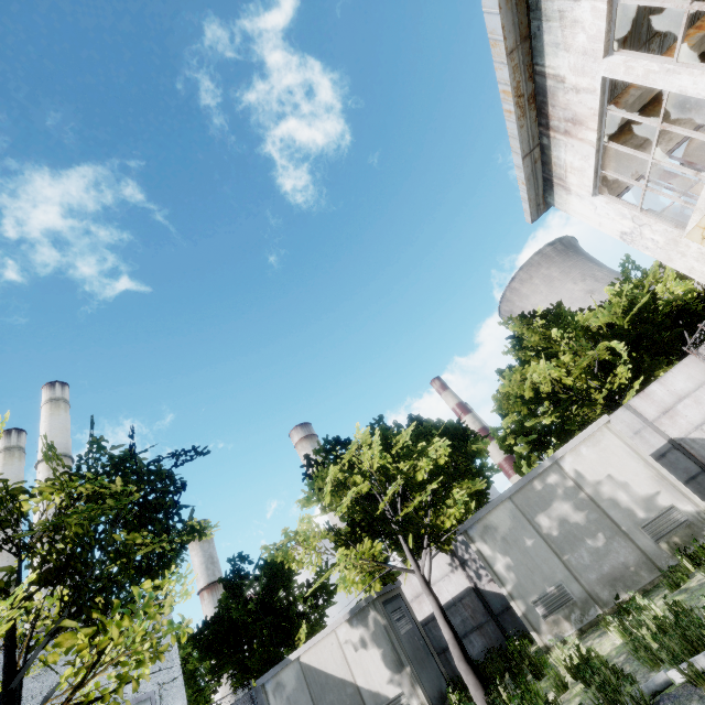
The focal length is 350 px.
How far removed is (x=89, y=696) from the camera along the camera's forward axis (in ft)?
25.3

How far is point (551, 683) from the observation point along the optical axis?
6711 mm

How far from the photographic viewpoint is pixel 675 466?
11.8m

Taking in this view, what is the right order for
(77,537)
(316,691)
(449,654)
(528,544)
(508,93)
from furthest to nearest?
(449,654) → (316,691) → (528,544) → (508,93) → (77,537)

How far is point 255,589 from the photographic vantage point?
2300 centimetres

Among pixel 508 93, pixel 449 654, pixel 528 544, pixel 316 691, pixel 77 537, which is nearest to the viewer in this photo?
pixel 77 537

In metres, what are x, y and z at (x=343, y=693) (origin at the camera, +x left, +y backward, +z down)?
(0.29, -10.95, 10.59)

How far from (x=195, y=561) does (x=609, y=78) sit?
96319mm

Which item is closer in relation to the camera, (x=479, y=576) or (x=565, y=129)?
(x=565, y=129)

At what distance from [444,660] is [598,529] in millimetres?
8277

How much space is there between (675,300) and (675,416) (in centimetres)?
547

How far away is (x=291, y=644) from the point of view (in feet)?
61.9

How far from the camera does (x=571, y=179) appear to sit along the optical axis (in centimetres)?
1072

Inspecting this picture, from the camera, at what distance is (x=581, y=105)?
28.0 feet

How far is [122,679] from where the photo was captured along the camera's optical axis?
723 cm

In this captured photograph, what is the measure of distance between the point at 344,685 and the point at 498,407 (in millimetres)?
11681

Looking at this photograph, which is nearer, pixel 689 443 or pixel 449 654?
pixel 689 443

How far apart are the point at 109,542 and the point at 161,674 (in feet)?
32.6

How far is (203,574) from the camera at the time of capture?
76000 millimetres

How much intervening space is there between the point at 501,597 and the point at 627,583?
17.8 ft

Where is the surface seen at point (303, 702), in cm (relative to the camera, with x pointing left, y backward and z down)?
(159, -1141, 1132)

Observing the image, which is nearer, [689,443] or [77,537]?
[77,537]

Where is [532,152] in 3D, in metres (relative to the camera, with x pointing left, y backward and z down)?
(-5.56, -10.88, -6.17)
